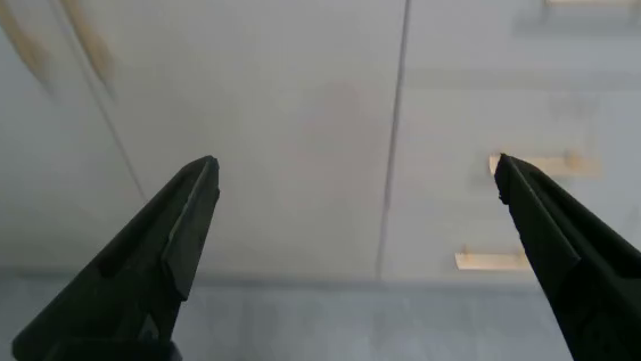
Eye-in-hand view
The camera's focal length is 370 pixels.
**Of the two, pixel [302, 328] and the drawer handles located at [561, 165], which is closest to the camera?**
The drawer handles located at [561, 165]

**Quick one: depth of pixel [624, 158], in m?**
0.577 metres

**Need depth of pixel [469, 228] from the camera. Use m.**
0.717 metres

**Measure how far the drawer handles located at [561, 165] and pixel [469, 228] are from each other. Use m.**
0.202 metres

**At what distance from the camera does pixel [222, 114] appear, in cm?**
54.3 centimetres

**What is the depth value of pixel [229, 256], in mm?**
812 millimetres

